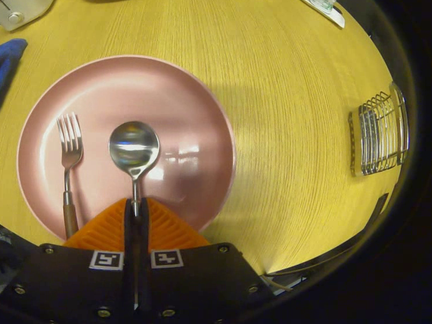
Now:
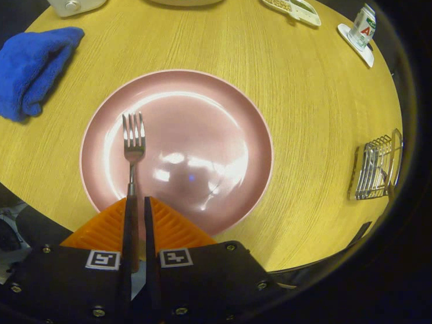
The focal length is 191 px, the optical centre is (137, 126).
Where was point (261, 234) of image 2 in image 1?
[247, 235]
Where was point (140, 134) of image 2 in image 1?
[76, 134]
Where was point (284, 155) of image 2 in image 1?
[255, 134]
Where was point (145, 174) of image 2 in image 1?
[87, 179]
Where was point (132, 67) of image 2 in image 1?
[68, 67]
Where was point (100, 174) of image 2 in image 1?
[44, 184]
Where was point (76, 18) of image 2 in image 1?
[22, 30]
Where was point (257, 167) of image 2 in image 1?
[218, 154]
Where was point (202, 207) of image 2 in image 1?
hidden
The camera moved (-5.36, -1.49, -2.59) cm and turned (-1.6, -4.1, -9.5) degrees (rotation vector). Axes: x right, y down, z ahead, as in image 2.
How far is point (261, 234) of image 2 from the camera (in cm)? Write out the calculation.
Match in image 1: (247, 235)
Lens distortion: too large to triangulate
Depth by eye ≈ 15.3 cm
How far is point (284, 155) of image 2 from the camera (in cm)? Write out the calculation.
Match in image 1: (255, 134)
Lens distortion: too large to triangulate
Depth by eye ≈ 18.1 cm
